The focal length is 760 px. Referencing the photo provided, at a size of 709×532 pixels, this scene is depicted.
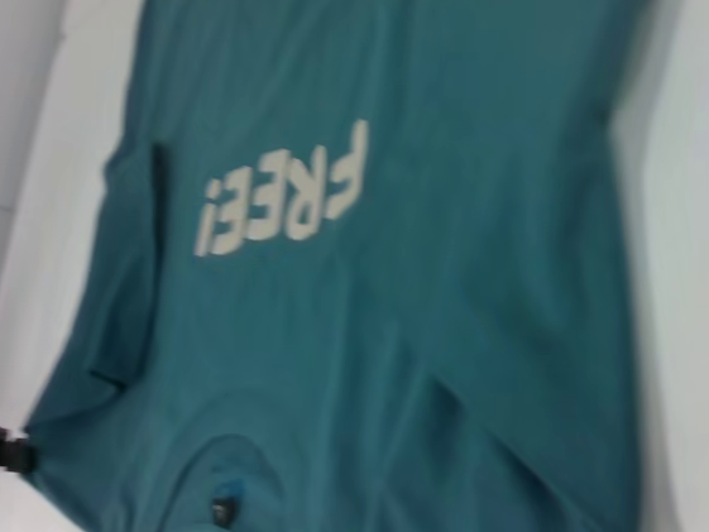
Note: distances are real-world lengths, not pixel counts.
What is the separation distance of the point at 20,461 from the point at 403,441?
46.8cm

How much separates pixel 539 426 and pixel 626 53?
0.457 feet

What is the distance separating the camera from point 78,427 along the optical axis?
614 mm

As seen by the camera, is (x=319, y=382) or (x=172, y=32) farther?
(x=172, y=32)

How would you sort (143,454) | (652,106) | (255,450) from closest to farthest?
1. (652,106)
2. (255,450)
3. (143,454)

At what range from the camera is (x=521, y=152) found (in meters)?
0.30

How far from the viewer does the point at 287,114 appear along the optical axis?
1.502 ft

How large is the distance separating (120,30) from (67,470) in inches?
16.67

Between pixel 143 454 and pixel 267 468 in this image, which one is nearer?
pixel 267 468

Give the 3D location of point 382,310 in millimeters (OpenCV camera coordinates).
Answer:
(13, 20, 346)

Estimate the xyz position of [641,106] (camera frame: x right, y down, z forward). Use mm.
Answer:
(104, -58, 274)

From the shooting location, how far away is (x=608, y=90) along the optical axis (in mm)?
281

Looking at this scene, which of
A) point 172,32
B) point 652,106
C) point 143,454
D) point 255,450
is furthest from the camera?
point 172,32

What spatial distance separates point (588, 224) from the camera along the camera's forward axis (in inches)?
10.80

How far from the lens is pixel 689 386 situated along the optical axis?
0.24 metres

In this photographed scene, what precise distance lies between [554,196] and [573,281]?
0.111 ft

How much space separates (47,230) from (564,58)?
66.7 cm

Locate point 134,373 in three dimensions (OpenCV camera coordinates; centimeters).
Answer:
(-15.7, 7.7, 55.6)

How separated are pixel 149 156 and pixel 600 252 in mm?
421

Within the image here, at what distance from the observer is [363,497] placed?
326 mm

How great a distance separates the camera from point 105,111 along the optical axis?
75.3 centimetres

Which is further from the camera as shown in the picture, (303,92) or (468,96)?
(303,92)

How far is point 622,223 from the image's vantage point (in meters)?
0.27
